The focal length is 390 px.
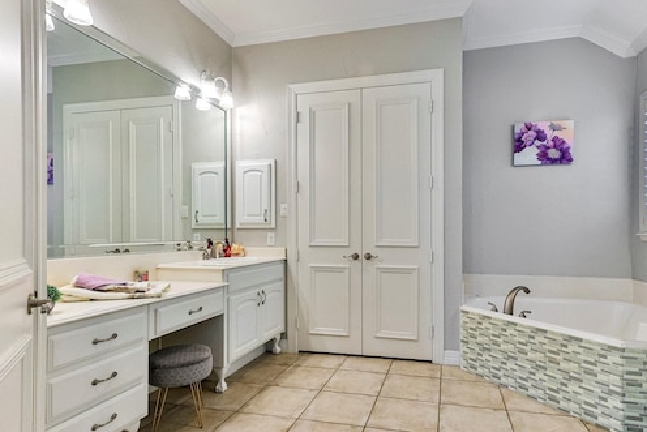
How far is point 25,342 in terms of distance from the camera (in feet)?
3.63

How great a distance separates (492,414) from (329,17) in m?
3.26

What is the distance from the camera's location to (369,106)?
3.35 meters

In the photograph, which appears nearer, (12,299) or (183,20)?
(12,299)

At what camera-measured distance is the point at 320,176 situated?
11.4ft

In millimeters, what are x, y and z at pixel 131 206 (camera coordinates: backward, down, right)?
(-2559, -50, -1213)

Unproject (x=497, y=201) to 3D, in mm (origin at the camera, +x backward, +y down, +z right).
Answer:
(-3575, -132, 1657)

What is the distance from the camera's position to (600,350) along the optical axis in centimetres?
205

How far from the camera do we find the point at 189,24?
325 centimetres

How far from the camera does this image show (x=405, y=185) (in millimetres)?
3229

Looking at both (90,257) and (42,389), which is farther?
(90,257)

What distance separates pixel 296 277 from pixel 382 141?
1.41m

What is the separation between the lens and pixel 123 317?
1.81 metres

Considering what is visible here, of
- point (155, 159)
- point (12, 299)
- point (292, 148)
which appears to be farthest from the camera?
point (292, 148)

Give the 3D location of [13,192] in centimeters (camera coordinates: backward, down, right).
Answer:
(-105, -6, -78)

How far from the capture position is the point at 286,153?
11.7 feet

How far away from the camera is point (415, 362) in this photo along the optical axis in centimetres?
312

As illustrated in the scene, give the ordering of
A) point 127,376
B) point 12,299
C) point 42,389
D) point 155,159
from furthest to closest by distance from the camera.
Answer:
point 155,159, point 127,376, point 42,389, point 12,299

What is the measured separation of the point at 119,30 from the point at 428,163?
2.32 metres

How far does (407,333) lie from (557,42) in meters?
2.94

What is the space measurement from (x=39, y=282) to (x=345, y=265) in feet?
7.82

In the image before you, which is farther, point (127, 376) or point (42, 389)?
point (127, 376)

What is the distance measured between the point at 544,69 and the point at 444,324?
8.16 ft
